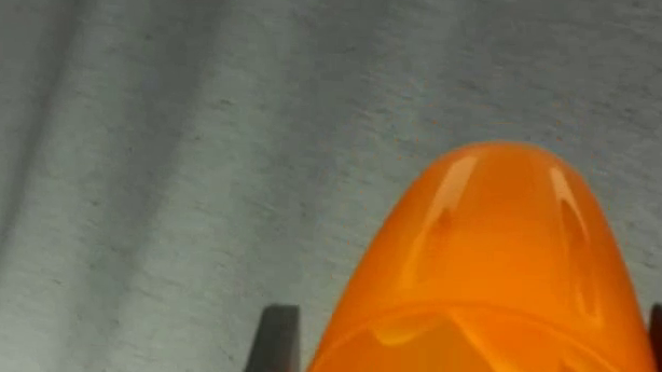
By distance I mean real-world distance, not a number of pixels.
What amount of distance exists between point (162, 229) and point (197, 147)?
0.152m

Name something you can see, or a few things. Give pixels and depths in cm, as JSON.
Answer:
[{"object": "orange cup", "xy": [493, 237], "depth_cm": 15.5}]

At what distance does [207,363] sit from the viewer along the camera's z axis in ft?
4.133

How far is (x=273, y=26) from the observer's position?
1213 millimetres

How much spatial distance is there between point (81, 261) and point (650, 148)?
0.948m

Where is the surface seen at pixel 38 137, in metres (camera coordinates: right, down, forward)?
(-0.535, -0.088, 1.446)

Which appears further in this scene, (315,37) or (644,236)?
(315,37)

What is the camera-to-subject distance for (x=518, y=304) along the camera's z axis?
5.51 inches

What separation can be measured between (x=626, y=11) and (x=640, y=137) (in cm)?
15.2

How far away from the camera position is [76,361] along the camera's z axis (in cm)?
139.1

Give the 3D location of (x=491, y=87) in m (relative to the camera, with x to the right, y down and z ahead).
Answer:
(0.209, -0.127, 1.048)

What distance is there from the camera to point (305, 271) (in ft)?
3.861

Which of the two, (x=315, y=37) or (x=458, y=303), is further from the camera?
(x=315, y=37)

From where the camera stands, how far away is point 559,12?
3.305 feet

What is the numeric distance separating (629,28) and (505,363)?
869 mm

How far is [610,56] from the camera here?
0.973m

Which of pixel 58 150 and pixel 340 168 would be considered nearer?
pixel 340 168

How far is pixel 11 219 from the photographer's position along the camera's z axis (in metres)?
1.462
